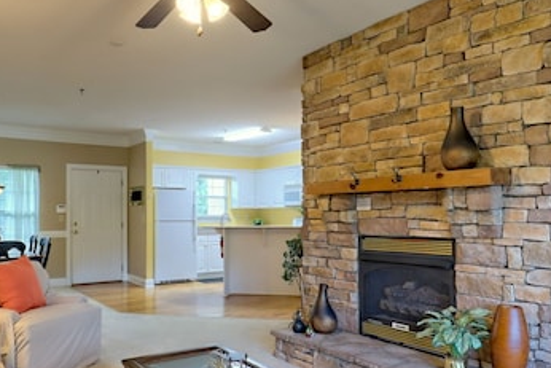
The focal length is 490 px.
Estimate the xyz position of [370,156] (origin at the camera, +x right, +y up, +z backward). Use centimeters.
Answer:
(70, 20, -373)

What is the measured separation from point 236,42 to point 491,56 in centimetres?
191

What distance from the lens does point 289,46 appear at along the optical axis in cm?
417

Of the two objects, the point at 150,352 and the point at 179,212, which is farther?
the point at 179,212

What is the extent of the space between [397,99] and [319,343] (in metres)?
1.84

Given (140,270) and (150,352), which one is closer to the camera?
(150,352)

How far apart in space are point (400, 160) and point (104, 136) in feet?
20.0

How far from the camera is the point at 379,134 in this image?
3.68 meters

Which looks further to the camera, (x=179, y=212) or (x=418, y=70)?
(x=179, y=212)

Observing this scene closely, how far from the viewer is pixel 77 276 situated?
7887mm

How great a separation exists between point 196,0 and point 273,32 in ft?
5.02

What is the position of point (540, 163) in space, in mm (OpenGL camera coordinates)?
(1441, 109, -2764)

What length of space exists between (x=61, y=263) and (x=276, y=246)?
361cm

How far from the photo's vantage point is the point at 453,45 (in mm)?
3232

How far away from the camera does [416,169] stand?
11.1 feet

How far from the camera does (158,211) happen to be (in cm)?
793

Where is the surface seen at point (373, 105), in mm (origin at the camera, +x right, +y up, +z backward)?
(724, 580, -3741)

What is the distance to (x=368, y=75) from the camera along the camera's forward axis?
150 inches

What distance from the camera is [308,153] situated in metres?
4.34

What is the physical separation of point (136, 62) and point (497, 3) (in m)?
2.97

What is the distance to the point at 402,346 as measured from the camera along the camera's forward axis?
339 centimetres

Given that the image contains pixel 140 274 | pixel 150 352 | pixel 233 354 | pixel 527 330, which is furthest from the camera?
pixel 140 274

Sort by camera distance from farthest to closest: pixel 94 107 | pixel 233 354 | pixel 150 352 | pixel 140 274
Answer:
pixel 140 274
pixel 94 107
pixel 150 352
pixel 233 354
